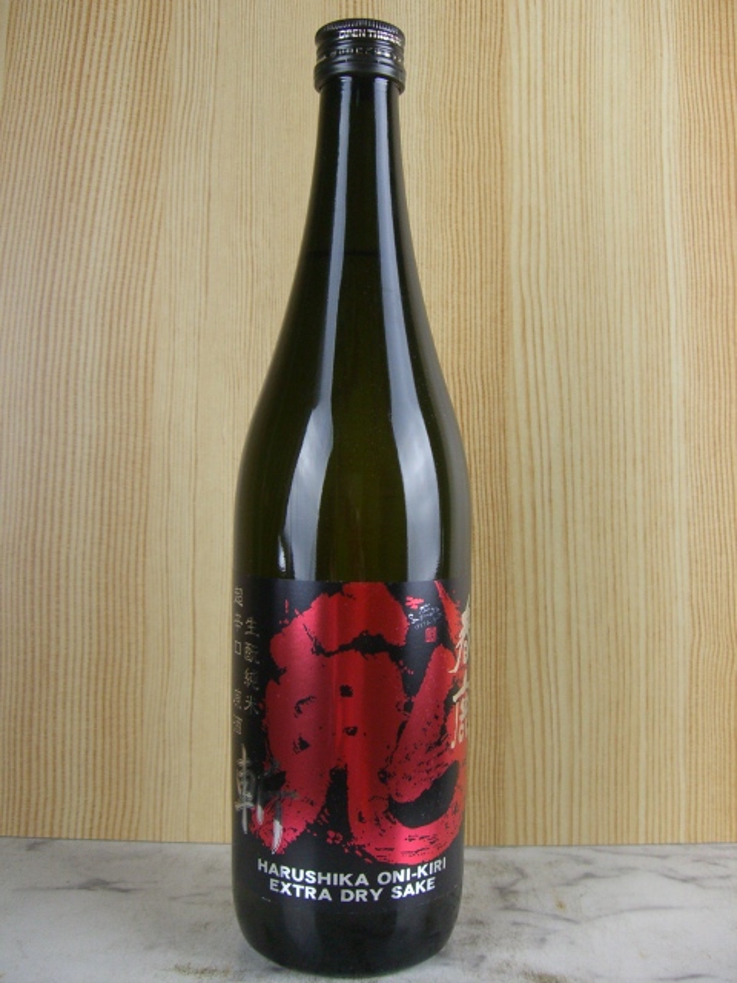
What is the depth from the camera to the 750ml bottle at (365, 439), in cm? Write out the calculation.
Edge pixels: (353, 17), (347, 974)
Actual span parallel to the image plane ≈ 31.2 cm
Apparent span = √((353 - 347)² + (974 - 17)²) = 957 px
Focal length ≈ 1080 px
Depth = focal length · actual span / apparent span = 1080 · 31.2 / 957 = 35.2 cm
